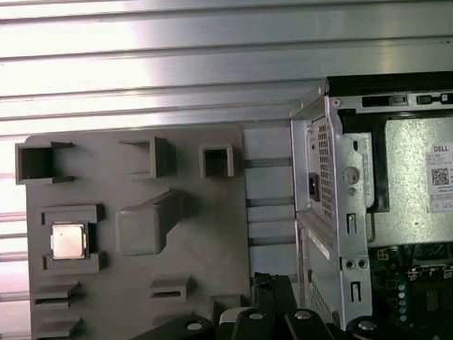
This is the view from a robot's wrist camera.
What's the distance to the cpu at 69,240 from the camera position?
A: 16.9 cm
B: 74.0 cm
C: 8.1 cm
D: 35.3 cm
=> D: 35.3 cm
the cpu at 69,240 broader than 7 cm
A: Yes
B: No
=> B: No
